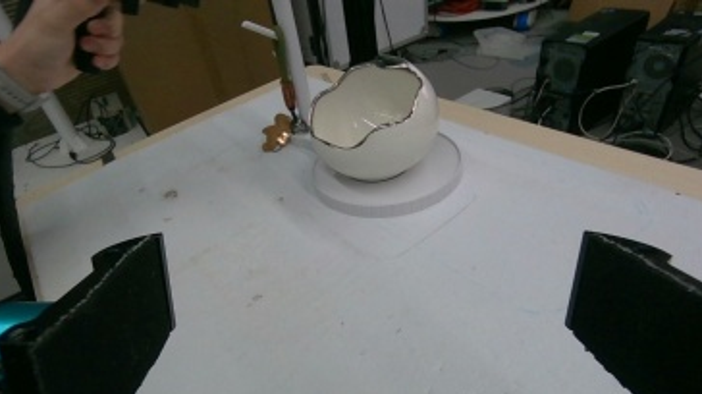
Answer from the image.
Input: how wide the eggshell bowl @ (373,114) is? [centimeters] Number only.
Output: 13.1
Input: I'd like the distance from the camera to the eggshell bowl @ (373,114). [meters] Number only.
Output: 0.472
